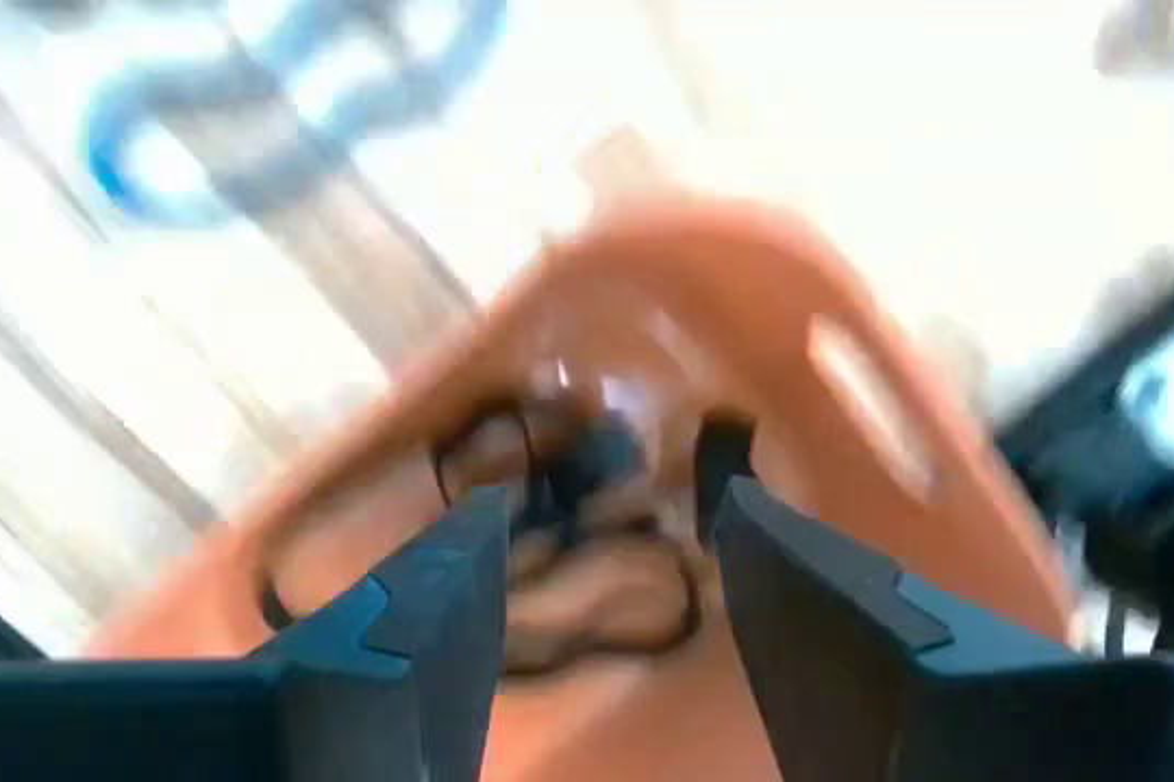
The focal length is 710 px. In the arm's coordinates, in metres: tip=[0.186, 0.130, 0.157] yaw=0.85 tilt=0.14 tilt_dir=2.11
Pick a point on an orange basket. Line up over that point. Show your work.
Orange basket: pixel (698, 311)
Spot straight below the gripper: (566, 342)
Gap right in the image ≈ 0.049 m
Gap up in the image ≈ 0.012 m
Image right, in the arm's axes = (cos(yaw), sin(yaw)) = (cos(0.85), sin(0.85)) = (0.660, 0.751)
Image up, in the arm's axes = (-sin(yaw), cos(yaw)) = (-0.751, 0.660)
Move = gap right × image right + gap up × image up = 0.049 × (0.660, 0.751) + 0.012 × (-0.751, 0.660) = (0.023, 0.045) m
Goal = tip + move = (0.186, 0.130) + (0.023, 0.045) = (0.209, 0.175) m
Length of the move = √(0.023² + 0.045²) = 0.051 m
Already lined up (within 0.02 m)? 0.051 ≥ 0.02, so no
